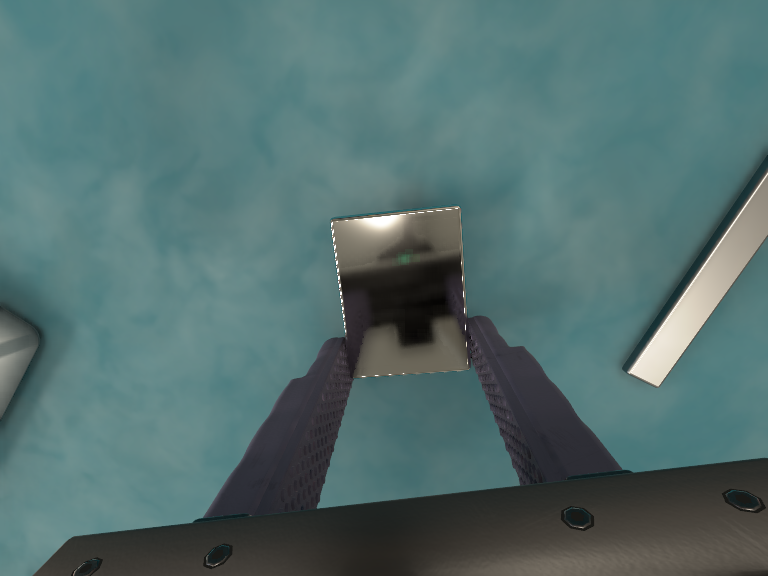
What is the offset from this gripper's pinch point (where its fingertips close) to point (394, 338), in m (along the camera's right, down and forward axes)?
(-0.007, -0.007, -0.011)

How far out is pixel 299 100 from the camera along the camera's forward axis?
217mm

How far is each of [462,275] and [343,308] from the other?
0.058 meters

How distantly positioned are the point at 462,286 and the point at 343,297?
5.6 cm

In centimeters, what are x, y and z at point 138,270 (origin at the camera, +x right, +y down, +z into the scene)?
(-14.8, -1.1, 24.4)

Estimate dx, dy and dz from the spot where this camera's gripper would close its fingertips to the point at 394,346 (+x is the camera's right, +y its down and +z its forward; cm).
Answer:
(-0.7, -0.3, -1.0)

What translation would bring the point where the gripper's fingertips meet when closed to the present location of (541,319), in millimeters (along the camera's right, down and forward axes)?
(80, -13, 31)

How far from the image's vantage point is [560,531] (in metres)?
0.061

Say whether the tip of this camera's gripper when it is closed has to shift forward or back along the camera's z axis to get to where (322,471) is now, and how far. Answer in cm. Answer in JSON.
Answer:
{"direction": "back", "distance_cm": 7.1}

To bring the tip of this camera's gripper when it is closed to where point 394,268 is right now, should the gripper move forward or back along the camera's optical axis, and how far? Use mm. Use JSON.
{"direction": "back", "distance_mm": 19}

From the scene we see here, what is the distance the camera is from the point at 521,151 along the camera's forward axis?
0.217 metres

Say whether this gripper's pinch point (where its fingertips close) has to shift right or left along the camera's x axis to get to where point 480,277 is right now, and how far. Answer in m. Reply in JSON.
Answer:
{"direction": "right", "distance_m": 0.043}

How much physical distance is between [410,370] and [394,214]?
0.076 metres

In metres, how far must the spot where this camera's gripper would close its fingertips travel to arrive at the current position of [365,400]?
0.068

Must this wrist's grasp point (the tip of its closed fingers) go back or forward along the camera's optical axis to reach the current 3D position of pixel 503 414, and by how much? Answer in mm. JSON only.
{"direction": "back", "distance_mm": 80}

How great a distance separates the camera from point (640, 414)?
0.247 metres

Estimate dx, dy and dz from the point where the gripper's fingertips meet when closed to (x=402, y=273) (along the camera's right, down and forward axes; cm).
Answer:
(-0.4, -3.8, -1.9)

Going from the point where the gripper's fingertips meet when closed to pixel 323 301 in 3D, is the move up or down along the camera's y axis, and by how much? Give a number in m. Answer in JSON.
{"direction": "up", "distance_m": 0.023}

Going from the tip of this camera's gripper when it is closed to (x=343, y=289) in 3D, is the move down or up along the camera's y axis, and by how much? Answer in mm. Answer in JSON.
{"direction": "up", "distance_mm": 30}

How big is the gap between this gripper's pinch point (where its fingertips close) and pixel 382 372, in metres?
0.018
